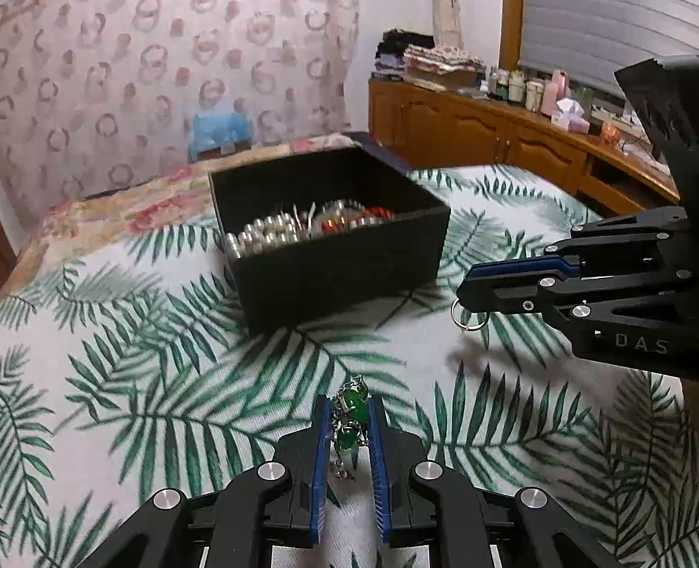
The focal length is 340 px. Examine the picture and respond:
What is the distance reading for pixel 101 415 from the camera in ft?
0.468

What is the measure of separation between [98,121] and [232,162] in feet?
3.438

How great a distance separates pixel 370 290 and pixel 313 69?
206.2 centimetres

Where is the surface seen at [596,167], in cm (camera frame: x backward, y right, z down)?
(-95.9, 89.7, -45.5)

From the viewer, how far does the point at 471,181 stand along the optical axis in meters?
0.372

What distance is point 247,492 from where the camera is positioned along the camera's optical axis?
0.067 metres

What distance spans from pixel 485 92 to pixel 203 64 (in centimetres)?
152.1

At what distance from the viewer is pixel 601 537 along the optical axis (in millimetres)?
93

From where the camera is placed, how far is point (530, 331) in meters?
0.195

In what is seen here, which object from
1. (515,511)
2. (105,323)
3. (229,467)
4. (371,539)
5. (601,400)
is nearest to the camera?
(515,511)

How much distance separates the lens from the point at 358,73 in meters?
1.944

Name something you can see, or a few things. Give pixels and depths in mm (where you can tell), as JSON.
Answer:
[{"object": "wooden dresser", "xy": [489, 132], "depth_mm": 1332}, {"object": "black jewelry box", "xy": [339, 276], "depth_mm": 188}, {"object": "silver chain", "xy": [350, 421]}, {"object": "ring", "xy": [467, 321]}, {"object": "palm-leaf cloth", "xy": [156, 387], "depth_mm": 160}]

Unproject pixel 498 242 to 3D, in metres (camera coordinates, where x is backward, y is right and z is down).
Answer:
(-0.271, 0.127, -0.038)

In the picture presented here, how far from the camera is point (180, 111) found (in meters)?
1.604

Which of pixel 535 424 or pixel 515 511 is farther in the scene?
pixel 535 424

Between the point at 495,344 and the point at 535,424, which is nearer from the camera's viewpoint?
the point at 535,424

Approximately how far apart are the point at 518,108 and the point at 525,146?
356 mm

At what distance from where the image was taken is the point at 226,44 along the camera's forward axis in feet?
4.914
